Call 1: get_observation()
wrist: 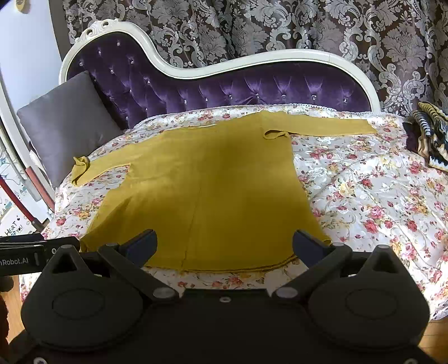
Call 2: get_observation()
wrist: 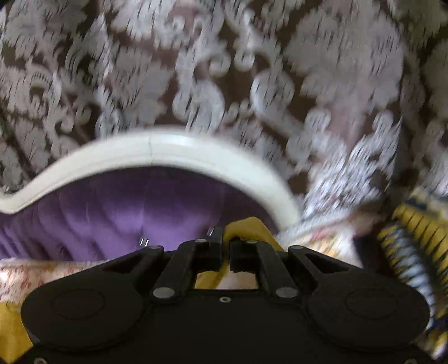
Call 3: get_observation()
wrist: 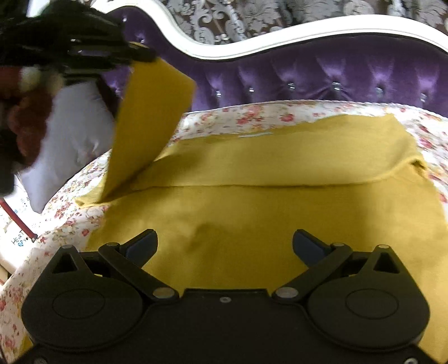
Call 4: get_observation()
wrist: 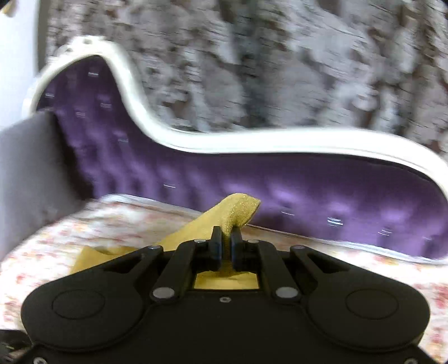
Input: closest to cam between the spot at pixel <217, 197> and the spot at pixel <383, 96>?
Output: spot at pixel <383, 96>
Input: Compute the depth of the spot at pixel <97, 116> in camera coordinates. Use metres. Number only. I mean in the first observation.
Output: 0.678
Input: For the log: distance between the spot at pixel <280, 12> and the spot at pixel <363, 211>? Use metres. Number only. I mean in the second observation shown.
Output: 0.297
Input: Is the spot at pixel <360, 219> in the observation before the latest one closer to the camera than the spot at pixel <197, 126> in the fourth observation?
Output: yes
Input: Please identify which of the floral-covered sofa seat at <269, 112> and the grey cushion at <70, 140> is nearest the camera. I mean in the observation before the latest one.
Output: floral-covered sofa seat
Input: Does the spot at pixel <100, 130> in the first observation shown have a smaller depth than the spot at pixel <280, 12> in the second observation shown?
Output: no
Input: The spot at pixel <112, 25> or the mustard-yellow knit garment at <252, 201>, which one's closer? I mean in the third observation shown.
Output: spot at pixel <112, 25>
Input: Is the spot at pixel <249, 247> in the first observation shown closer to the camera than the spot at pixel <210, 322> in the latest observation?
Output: no
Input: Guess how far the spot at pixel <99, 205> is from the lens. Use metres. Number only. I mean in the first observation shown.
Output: 0.374
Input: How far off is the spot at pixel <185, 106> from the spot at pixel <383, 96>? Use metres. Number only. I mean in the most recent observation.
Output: 0.418
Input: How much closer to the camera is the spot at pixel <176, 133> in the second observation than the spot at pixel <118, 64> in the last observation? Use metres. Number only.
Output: 0.225
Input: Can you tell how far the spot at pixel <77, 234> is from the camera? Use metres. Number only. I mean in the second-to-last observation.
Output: 0.231
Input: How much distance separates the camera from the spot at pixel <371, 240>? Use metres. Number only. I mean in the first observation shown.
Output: 0.238
